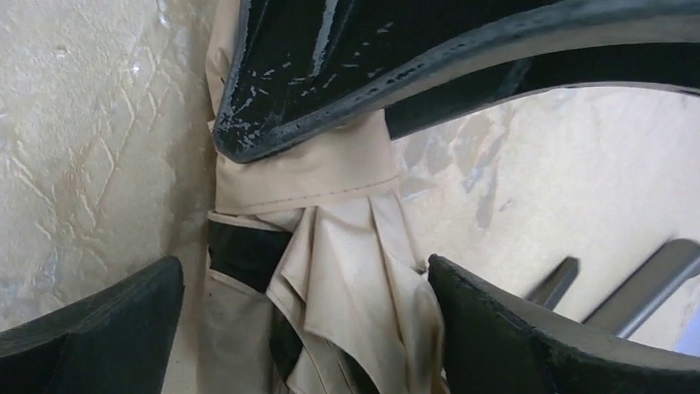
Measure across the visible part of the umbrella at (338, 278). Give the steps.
Actual span: about 6.6 cm
Edge pixels: (206, 278), (425, 278)
Span in the image = 425 - 206 = 219 px
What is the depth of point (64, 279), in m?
0.14
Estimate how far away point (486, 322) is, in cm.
10.0
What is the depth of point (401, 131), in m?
0.14
